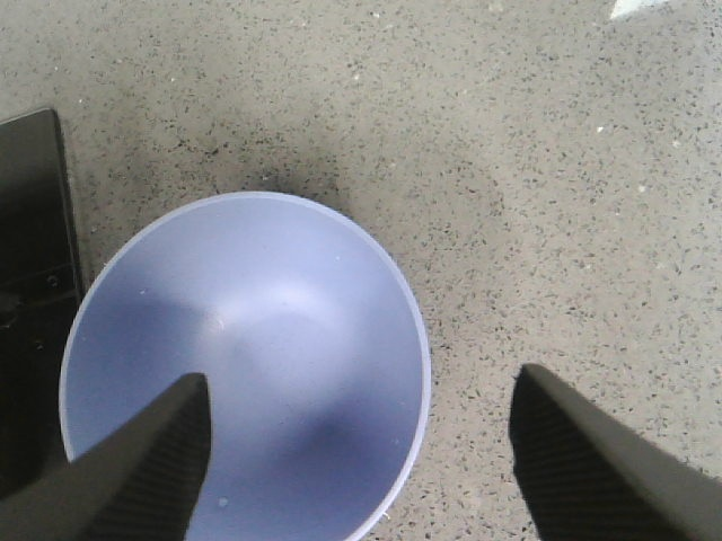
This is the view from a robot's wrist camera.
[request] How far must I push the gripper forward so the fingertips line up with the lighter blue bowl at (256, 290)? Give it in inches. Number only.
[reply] 6
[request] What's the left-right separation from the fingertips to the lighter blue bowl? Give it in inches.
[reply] 2 left
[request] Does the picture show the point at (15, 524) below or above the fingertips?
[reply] below
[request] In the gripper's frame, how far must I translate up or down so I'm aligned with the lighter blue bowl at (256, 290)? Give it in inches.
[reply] 2 down
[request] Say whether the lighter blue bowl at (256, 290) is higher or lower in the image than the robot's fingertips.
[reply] higher
